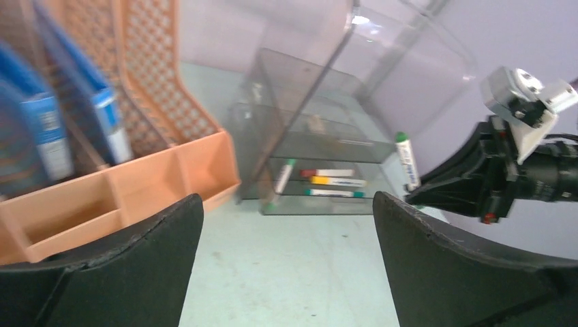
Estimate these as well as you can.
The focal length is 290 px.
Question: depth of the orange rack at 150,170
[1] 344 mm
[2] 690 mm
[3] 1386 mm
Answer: [1] 344 mm

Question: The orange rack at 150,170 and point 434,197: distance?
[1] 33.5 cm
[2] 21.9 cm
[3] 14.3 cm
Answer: [1] 33.5 cm

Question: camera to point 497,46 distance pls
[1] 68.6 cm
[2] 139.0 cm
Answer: [1] 68.6 cm

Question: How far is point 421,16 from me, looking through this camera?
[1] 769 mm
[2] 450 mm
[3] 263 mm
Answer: [2] 450 mm

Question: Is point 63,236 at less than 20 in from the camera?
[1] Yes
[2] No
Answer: [1] Yes

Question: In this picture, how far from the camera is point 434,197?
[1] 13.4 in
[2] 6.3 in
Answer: [1] 13.4 in

